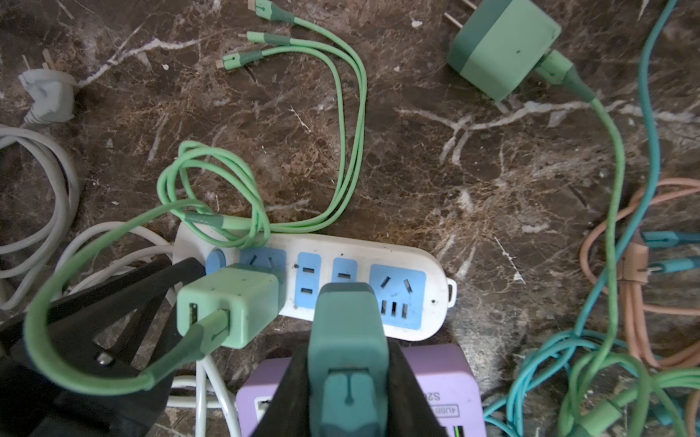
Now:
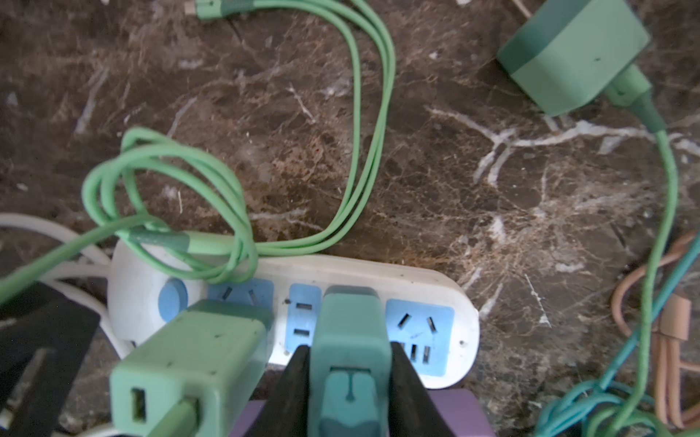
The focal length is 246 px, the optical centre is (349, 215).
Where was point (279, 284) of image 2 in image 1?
[290, 253]
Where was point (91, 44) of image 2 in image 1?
[157, 99]
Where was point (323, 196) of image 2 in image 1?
[320, 187]
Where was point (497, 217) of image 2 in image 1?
[463, 190]
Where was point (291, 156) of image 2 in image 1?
[295, 159]
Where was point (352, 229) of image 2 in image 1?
[345, 211]
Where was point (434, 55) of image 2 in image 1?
[398, 68]
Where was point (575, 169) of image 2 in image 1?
[528, 142]
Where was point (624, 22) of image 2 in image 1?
[536, 20]
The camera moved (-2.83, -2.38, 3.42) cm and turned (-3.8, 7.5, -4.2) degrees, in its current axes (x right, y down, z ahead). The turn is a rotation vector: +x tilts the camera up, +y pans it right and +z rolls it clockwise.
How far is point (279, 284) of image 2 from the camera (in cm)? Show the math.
Match in image 1: (290, 253)
Lens distortion: small
Corrected for the turn = (290, 253) rotated by (3.8, -7.5, 4.2) degrees = (253, 232)
Disparity in y = 232 - 284 = -52 px
Pixels from centre = 232 - 215 = 17 px
Depth = (focal length * move down - pixels from centre * move ahead) / disparity = (246 * (-2.38) - 17 * 3.42) / (-52) = (-585.48 - 58.14) / (-52) = -643.62 / (-52) = 12.4 cm
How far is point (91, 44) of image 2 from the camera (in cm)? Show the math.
Match in image 1: (157, 99)
Lens distortion: small, but non-square pixels can throw off triangulation
Depth by eye ~ 14.6 cm
